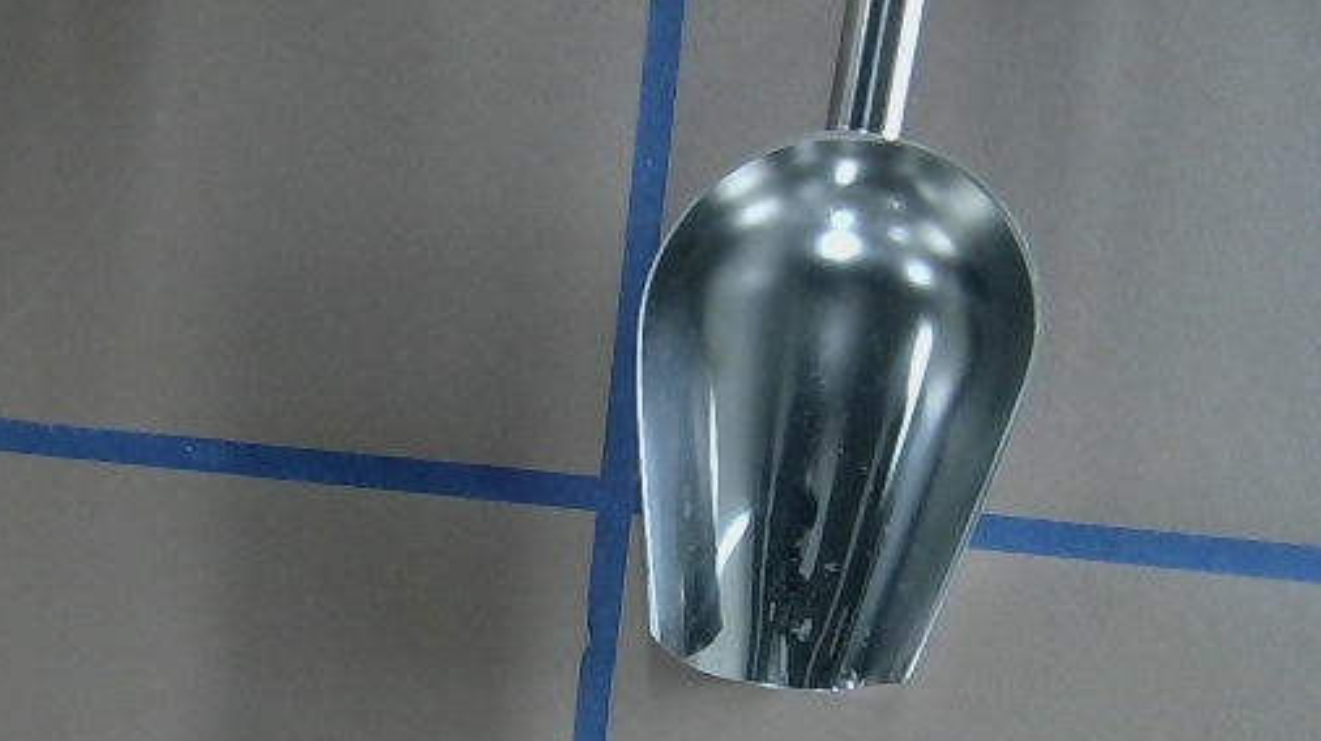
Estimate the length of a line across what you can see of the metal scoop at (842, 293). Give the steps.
Real size ≈ 9.6 cm
Endpoints: (643, 293), (1035, 293)
Apparent size = 1035 − 643 = 392 px
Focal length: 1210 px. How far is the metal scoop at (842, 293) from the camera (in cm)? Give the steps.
Distance from the camera = focal length × real size / apparent size = 1210 × 9.6 / 392 = 29.6 cm
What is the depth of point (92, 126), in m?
0.358
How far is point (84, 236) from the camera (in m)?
0.359
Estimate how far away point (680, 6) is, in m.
0.341
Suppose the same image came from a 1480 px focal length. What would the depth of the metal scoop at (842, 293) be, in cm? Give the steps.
Distance from the camera = focal length × real size / apparent size = 1480 × 9.6 / 392 = 36.2 cm
